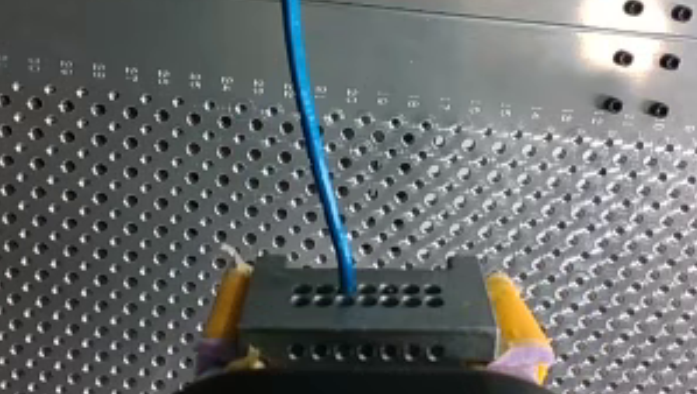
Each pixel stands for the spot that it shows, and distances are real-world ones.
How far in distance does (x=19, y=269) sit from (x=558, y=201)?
0.370 meters

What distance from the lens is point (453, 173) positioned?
1.519 feet

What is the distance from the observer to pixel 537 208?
18.53 inches

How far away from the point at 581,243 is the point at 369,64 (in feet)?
0.625

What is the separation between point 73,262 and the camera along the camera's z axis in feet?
1.592

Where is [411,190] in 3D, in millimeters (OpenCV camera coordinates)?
(42, -5, 468)

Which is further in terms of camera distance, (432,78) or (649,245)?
(649,245)

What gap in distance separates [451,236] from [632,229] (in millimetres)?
123

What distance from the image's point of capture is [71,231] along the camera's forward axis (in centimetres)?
47.8

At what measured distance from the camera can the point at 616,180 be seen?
1.523ft

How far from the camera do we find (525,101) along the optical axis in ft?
1.469

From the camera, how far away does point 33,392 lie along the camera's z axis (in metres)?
0.520

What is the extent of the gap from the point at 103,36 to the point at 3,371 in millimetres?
259

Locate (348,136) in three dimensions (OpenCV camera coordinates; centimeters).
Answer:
(0.0, -4.0, 46.0)

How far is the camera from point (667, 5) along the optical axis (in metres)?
0.428

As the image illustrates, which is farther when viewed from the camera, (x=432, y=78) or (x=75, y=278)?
(x=75, y=278)

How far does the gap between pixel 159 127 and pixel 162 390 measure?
19.8 centimetres

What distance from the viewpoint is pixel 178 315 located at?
0.499 meters

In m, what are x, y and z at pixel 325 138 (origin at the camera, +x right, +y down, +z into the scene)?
(-0.015, -0.038, 0.456)

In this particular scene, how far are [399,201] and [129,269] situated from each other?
19.2cm
